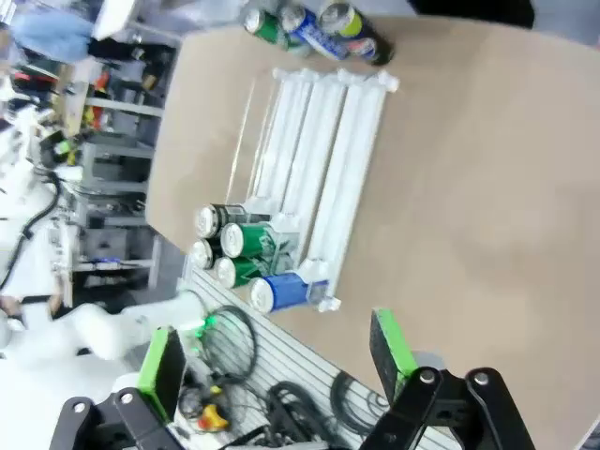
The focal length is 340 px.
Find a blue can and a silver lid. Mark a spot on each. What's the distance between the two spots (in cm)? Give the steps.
Blue can: at (282, 291), depth ≈ 46.9 cm
Silver lid: at (261, 291), depth ≈ 47.0 cm
Gap in the image plane ≈ 3.0 cm
Depth gap = 47.0 − 46.9 = 0.1 cm
Straight-line distance = √(gap in the image plane² + depth gap²) = √(3.0² + 0.1²) = 3.0 cm
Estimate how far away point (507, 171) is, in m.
0.384
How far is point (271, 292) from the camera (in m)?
0.456
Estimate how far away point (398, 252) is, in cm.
48.7
